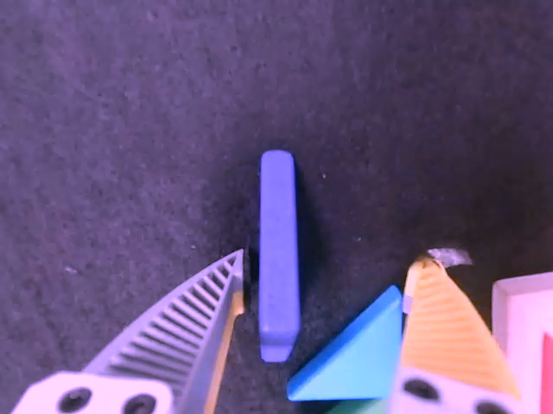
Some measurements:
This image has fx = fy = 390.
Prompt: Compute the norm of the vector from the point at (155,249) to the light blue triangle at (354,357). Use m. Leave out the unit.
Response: 0.07

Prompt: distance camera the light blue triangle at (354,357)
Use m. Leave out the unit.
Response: 0.11

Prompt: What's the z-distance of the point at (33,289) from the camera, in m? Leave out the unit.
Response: 0.12

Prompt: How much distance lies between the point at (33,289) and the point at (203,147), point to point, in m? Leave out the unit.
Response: 0.07

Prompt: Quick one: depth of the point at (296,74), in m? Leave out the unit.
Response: 0.10

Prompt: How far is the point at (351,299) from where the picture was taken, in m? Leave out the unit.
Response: 0.12

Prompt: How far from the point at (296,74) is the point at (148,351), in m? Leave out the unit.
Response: 0.07

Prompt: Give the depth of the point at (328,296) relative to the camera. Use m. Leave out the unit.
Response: 0.12

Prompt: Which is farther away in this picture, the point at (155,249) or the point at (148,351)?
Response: point at (155,249)

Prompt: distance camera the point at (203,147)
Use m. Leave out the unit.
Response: 0.11

